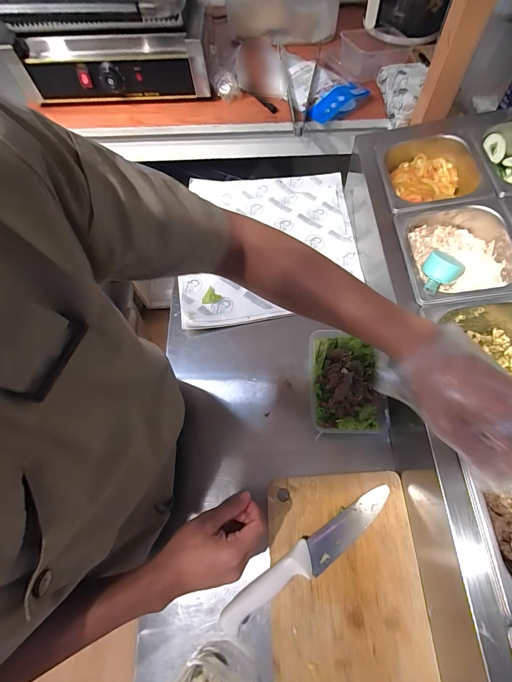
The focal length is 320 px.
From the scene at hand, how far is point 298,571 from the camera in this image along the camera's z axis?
414 mm

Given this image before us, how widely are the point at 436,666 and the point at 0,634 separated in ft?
1.503

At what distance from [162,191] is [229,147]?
0.688 metres

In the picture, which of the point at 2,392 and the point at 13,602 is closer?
the point at 2,392

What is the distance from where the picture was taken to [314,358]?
0.518m

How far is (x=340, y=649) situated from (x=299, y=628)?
2.20 inches

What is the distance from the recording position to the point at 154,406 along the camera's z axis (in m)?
0.371

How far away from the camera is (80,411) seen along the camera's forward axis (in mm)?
273

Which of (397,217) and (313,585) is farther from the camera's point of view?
(397,217)

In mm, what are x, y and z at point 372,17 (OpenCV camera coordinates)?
(322, -876, 875)

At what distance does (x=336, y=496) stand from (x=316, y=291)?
12.62 inches

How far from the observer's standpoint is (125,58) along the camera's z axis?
2.500ft

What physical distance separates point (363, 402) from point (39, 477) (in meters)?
0.402

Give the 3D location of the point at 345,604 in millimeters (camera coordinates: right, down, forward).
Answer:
(120, 346, 408)

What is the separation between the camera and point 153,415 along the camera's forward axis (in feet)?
1.213

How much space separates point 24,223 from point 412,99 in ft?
2.607

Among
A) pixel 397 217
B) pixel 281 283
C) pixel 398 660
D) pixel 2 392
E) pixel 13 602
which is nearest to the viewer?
pixel 2 392

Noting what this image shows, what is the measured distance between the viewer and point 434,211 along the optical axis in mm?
502

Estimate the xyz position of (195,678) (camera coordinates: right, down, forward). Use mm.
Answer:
(-71, 412, 394)

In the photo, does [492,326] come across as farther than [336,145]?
No

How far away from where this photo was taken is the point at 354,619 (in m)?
0.403

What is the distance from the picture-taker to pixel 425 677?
0.366m

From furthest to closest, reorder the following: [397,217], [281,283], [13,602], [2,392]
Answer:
[397,217] → [281,283] → [13,602] → [2,392]
